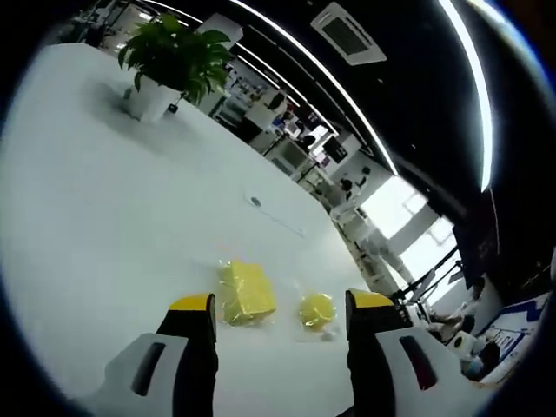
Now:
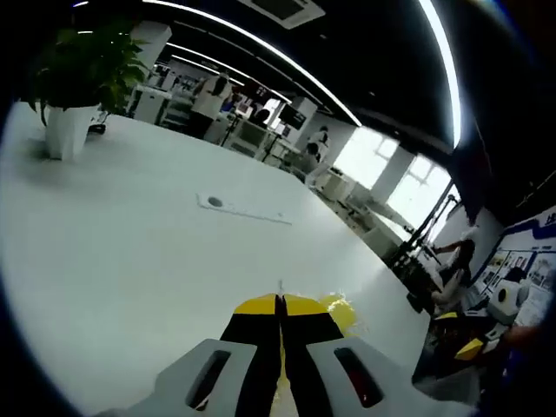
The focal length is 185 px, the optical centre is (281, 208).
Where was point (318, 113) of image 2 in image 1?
[360, 152]
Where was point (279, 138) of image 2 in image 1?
[317, 166]
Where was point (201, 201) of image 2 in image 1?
[245, 197]
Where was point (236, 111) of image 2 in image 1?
[285, 129]
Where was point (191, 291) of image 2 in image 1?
[226, 252]
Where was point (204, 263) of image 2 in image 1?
[239, 239]
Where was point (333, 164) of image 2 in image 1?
[360, 205]
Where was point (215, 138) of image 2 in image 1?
[260, 147]
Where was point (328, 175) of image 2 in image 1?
[353, 215]
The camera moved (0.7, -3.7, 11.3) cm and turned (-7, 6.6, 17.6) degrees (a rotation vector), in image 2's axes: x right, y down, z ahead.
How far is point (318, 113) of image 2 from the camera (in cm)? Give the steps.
In image 1: (360, 152)
Lens distortion: too large to triangulate
Depth by eye: about 647.3 cm
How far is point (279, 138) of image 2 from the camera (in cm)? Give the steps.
In image 1: (317, 166)
Lens distortion: small
Corrected for the turn = (317, 166) rotated by (7, -6.6, -17.6) degrees = (278, 136)
Parallax in y = 136 - 138 = -2 px, too small to triangulate
Depth by eye: about 368.3 cm
